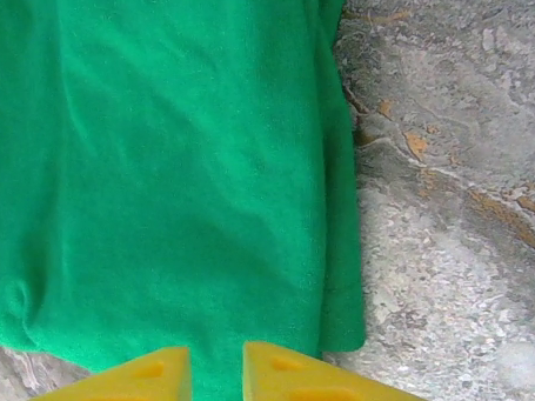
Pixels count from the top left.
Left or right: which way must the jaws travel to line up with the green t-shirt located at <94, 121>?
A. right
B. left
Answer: B
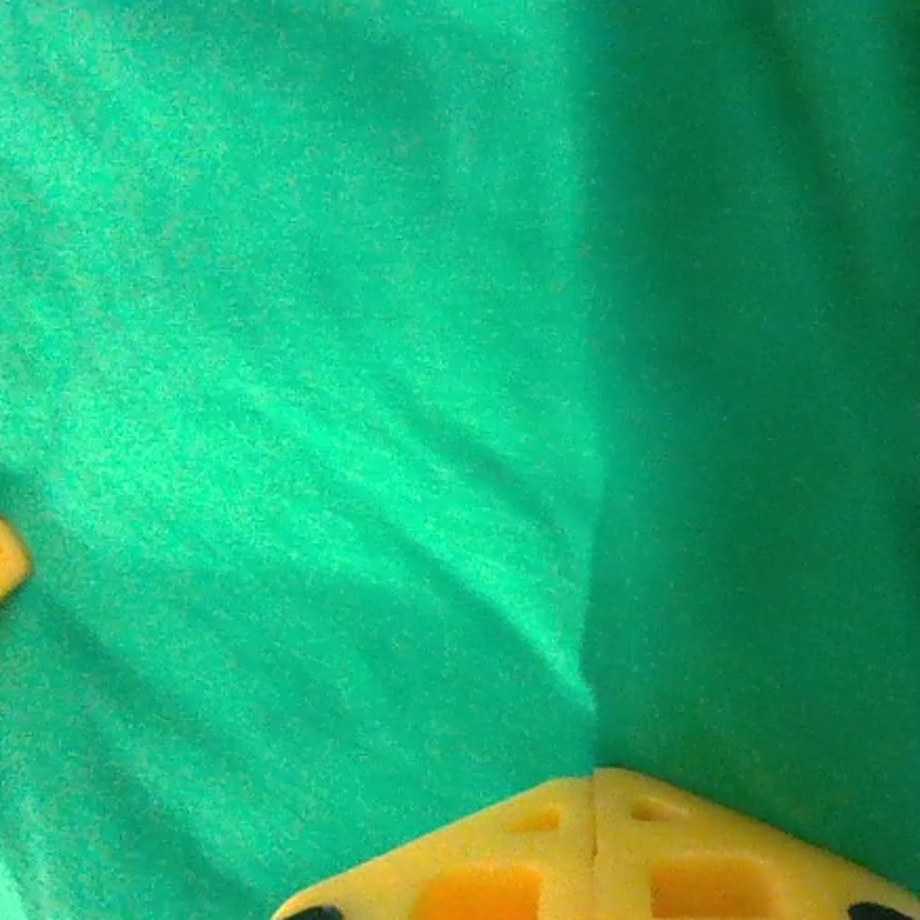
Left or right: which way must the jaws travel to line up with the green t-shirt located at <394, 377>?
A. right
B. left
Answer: B
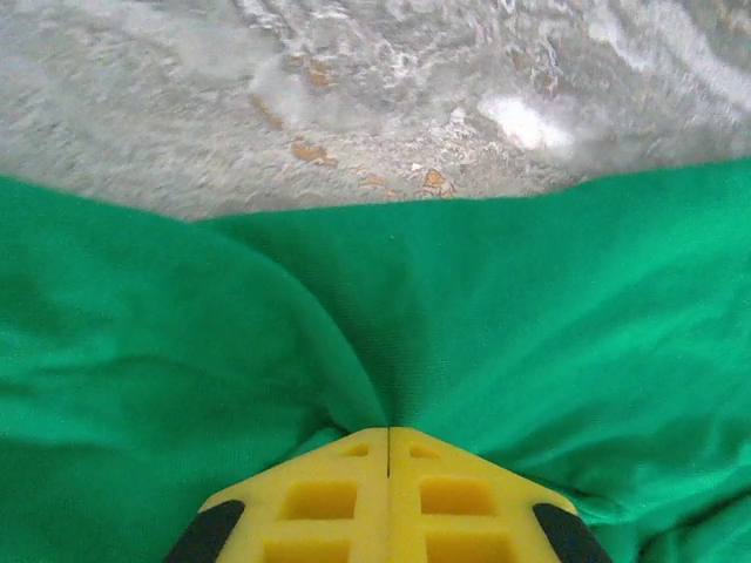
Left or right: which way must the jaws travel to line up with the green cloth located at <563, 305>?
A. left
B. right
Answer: B
